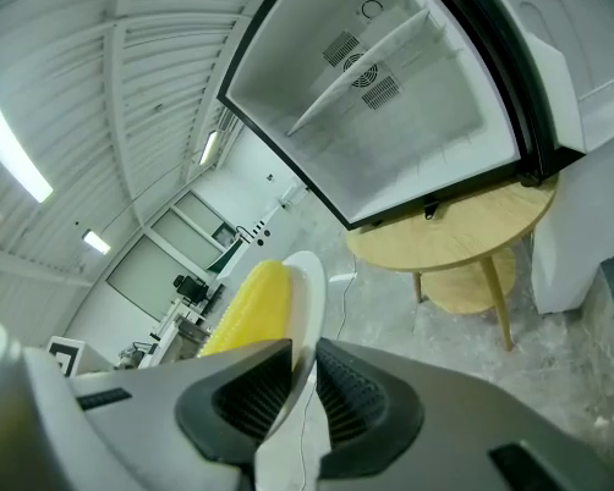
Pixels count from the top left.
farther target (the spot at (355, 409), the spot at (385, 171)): the spot at (385, 171)
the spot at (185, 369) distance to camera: 5.8 cm
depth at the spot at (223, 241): 509.2 cm
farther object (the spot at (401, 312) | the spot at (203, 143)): the spot at (203, 143)
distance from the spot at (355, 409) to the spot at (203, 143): 501.7 cm
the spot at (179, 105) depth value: 218.1 cm
